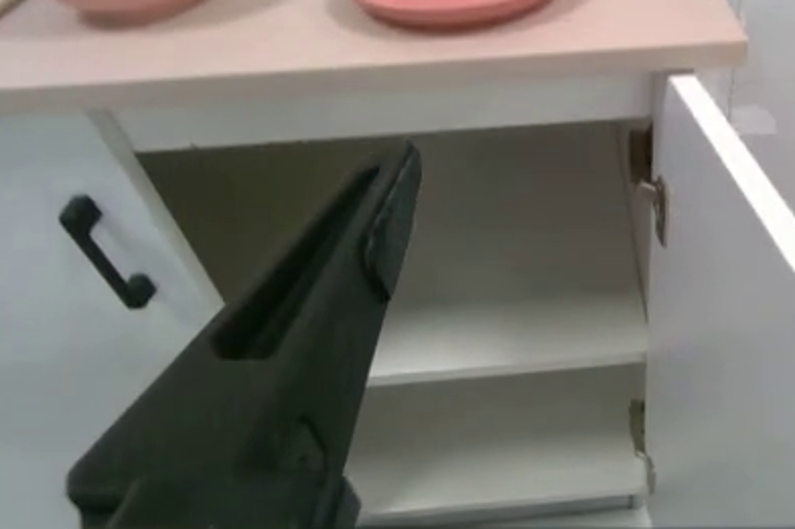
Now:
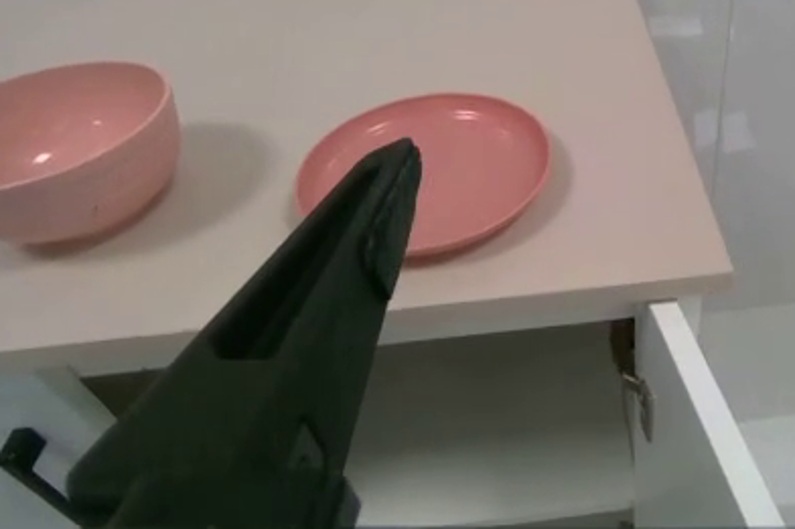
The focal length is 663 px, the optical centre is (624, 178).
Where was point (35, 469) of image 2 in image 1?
[92, 235]
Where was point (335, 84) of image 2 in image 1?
out of view
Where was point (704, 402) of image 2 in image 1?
[719, 136]
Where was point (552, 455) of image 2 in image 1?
[567, 312]
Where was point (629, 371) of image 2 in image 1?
[646, 177]
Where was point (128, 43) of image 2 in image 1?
out of view
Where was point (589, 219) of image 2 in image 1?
[611, 7]
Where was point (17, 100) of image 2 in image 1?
out of view
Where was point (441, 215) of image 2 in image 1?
[471, 7]
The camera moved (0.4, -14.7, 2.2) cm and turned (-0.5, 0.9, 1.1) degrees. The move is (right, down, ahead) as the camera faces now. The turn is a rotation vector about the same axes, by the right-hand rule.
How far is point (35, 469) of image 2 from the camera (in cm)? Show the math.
Same point in image 1: (92, 235)
Lens distortion: small
Corrected for the turn = (92, 235) rotated by (0.5, -0.9, -1.1) degrees = (76, 240)
Parallax in y = 240 − 469 = -229 px
Pixels from centre = 240 − 178 = 62 px
Depth = (focal length × move down − pixels from centre × move ahead) / parallax = (663 × (-14.7) − 62 × 2.2) / (-229) = (-9746.1 − 136.4) / (-229) = -9882.5 / (-229) = 43.2 cm
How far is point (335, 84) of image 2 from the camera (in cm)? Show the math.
Same point in image 1: out of view, so can't triangulate
Depth by eye ≈ 56.0 cm
